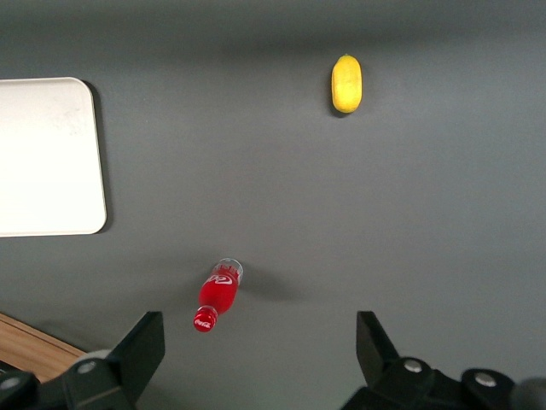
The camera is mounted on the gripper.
[INFO] the point at [206, 98] depth from viewpoint (millimetres): 555
[INFO] Distance (the point at [12, 178], the point at [402, 239]) (millimetres): 705
[INFO] depth to the point at [491, 29] (millimetres): 533
